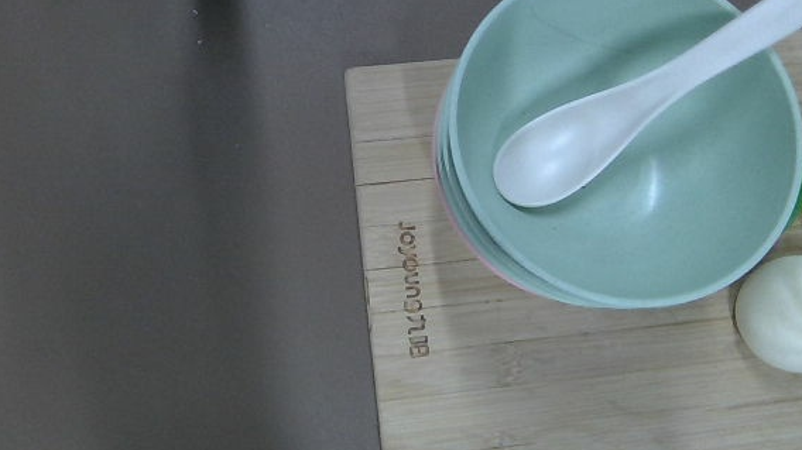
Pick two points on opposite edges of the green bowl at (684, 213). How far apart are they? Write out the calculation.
Actual span ≈ 13.4 cm
Opposite edges: (506, 0), (744, 273)
Span in pixels = √((744 - 506)² + (273 - 0)²) = 362 px
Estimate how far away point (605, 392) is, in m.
0.343
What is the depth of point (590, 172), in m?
0.281
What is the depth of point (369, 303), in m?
0.339
